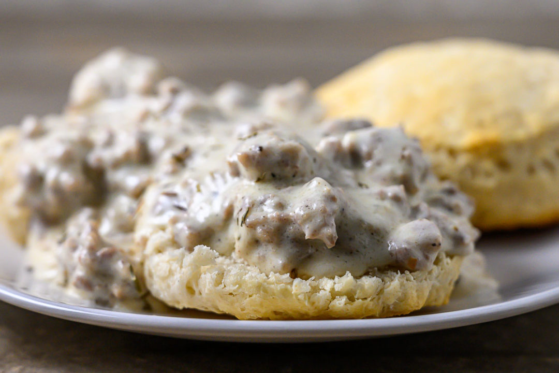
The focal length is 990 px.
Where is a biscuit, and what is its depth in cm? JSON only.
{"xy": [285, 290], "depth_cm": 23.2}
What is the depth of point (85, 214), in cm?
28.9
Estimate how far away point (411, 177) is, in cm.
26.2
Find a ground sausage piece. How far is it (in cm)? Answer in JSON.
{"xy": [415, 244], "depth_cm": 23.8}
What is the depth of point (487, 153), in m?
0.311
